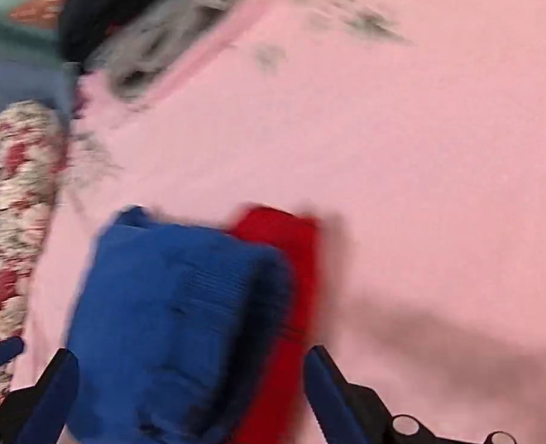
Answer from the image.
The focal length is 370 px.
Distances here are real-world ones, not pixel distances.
distance from the point at (222, 380) to the point at (244, 177):
16.8 cm
range to the point at (162, 102):
44.7 cm
the point at (45, 309) camera depth:
50.5 cm
more distant of the point at (18, 113) / the point at (240, 129):
the point at (18, 113)
the point at (222, 380) distance from lens:
15.2 cm
depth to the point at (32, 211):
61.9 cm
